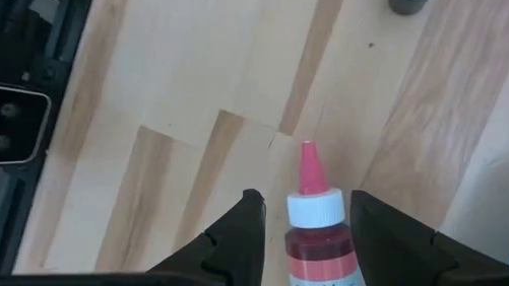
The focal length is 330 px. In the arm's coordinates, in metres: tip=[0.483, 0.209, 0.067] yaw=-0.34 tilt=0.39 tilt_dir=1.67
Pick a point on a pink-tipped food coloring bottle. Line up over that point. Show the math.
Pink-tipped food coloring bottle: pixel (318, 251)
Where the gripper would land: (315, 185)
Error right in the image ≈ 0.002 m
Error up in the image ≈ -0.025 m
Image right, in the arm's axes = (cos(yaw), sin(yaw)) = (cos(-0.34), sin(-0.34)) = (0.943, -0.333)
Image up, in the arm's axes = (-sin(yaw), cos(yaw)) = (0.333, 0.943)
Move = error right × image right + error up × image up = 0.002 × (0.943, -0.333) + (-0.025) × (0.333, 0.943) = (-0.006, -0.024) m
Target = tip + move = (0.483, 0.209) + (-0.006, -0.024) = (0.477, 0.185) m
Length of the move = √((-0.006)² + (-0.024)²) = 0.025 m
Lined up to begin with (within 0.02 m)? 0.025 ≥ 0.02, so no
